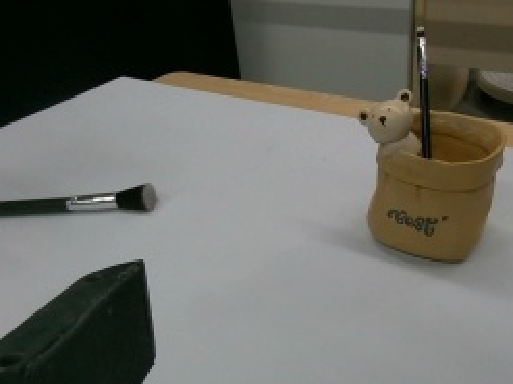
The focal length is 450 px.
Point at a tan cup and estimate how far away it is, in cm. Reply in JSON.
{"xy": [433, 198], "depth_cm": 27.1}
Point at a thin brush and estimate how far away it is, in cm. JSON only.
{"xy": [136, 200], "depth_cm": 37.6}
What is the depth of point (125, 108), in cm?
57.4
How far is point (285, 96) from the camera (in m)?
0.62
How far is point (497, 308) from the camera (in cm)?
26.8
